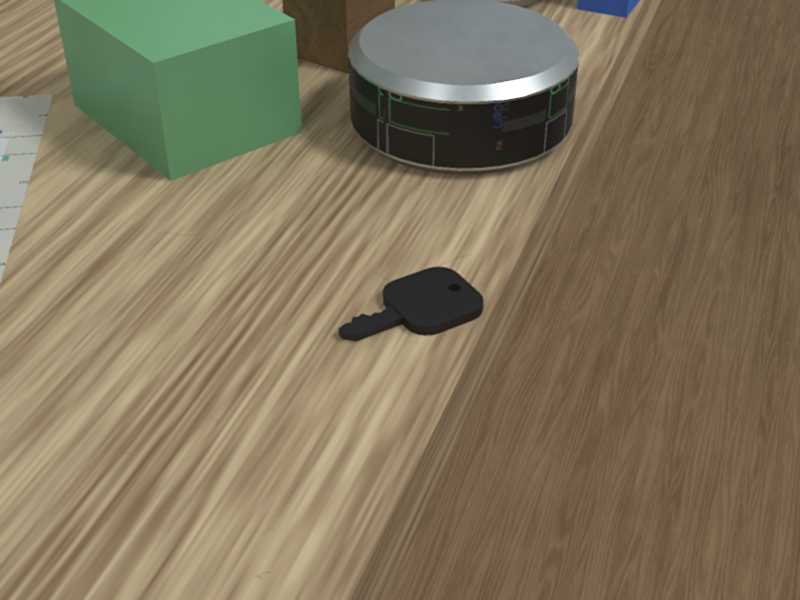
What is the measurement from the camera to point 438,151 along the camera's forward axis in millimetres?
388

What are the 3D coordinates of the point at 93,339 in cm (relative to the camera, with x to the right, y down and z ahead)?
(-8.9, 1.2, 32.3)

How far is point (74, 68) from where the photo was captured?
1.399 ft

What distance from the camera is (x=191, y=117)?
1.271 ft

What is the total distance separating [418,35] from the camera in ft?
1.345

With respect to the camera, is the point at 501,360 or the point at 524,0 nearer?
the point at 524,0

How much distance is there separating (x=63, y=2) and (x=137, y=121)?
0.184 ft

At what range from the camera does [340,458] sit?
28.4cm

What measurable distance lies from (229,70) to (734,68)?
7.667 ft

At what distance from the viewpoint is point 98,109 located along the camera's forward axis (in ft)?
1.388

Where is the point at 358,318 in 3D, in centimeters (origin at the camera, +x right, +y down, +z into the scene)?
(-1.2, 0.5, 32.6)

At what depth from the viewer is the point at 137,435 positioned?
0.954 ft

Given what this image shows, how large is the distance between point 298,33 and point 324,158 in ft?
0.287

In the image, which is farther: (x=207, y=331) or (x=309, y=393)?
(x=207, y=331)

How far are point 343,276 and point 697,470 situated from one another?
1.265 metres

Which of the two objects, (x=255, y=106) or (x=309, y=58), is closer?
(x=255, y=106)

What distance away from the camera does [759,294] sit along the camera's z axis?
1.837 meters
